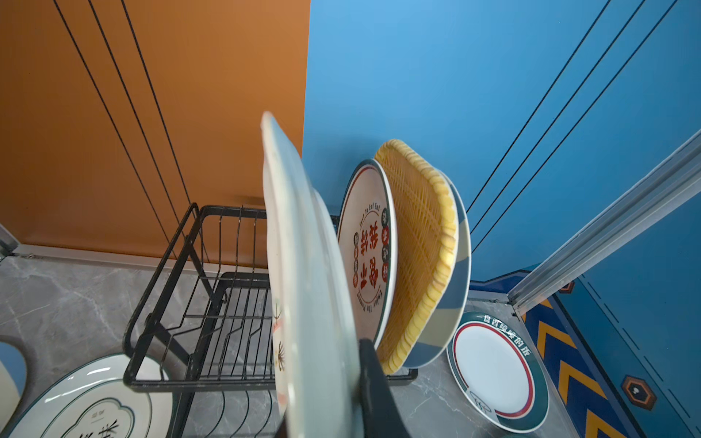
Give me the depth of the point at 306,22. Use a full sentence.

The point at 306,22 appears at a camera distance of 0.281 meters.

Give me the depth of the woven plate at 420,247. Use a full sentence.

The woven plate at 420,247 appears at a camera distance of 0.215 meters.

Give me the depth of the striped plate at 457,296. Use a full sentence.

The striped plate at 457,296 appears at a camera distance of 0.186 meters.

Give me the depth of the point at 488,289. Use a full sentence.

The point at 488,289 appears at a camera distance of 0.661 meters.

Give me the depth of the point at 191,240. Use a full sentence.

The point at 191,240 appears at a camera distance of 0.313 meters.

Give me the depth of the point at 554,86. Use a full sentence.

The point at 554,86 appears at a camera distance of 0.326 meters.

